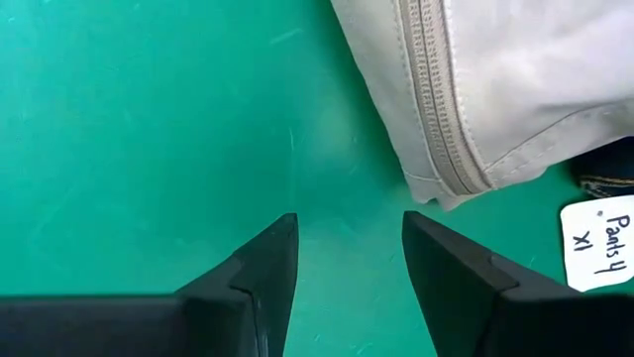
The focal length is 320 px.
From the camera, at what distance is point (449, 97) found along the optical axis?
0.336 ft

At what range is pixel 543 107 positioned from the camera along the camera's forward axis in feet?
0.322

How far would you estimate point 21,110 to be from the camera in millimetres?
124

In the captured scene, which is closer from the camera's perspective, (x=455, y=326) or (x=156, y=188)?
(x=455, y=326)

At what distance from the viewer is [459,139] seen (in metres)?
0.107

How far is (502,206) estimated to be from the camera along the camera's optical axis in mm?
160

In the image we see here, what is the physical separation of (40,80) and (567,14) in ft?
0.608

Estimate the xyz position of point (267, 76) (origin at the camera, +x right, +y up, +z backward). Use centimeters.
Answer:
(-2.0, 4.3, -13.6)

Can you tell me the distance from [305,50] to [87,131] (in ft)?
0.313

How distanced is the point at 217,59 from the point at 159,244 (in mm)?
83

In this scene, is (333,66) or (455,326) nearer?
(455,326)

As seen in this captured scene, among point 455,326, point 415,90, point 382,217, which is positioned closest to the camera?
point 455,326

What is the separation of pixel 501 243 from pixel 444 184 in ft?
0.223

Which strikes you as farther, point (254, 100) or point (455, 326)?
point (254, 100)

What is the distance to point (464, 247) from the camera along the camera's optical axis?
0.076 meters

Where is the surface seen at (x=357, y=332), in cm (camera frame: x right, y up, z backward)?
(2.1, -7.7, -16.0)

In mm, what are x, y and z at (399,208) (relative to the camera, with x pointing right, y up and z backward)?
(40, -14, -153)

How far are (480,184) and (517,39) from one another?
0.048m

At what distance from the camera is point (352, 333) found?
15.9 cm

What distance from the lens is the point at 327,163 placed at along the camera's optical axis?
0.145 metres

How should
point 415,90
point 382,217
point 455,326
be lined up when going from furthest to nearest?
1. point 382,217
2. point 415,90
3. point 455,326

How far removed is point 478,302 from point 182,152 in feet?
0.394

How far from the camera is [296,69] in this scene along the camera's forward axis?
0.137m
